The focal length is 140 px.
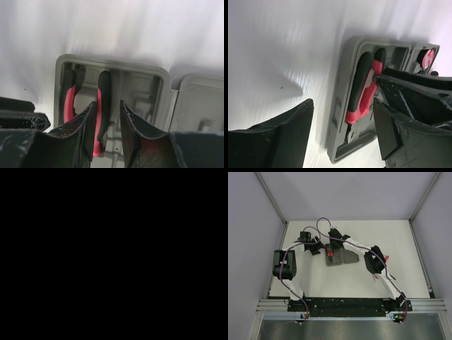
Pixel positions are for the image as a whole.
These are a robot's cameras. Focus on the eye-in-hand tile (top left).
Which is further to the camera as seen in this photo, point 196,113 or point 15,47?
point 15,47

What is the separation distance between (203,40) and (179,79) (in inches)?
1.72

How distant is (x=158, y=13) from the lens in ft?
0.451

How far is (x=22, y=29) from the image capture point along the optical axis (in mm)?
175

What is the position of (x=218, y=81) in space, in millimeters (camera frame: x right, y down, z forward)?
(108, -4, 137)

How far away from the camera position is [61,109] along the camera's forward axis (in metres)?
0.153

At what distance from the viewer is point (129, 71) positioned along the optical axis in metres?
0.153

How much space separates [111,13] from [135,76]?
7.3cm

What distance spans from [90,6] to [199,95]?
152mm

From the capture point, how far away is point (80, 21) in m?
0.156

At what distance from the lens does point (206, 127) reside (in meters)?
0.148

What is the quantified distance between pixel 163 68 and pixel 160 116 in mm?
55

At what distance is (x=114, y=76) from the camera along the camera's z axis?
0.157m

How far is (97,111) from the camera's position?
147 mm

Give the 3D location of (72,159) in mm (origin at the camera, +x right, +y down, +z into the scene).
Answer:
(-17, 32, 57)

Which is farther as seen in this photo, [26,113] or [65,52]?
[65,52]

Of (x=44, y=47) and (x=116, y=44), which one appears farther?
(x=44, y=47)
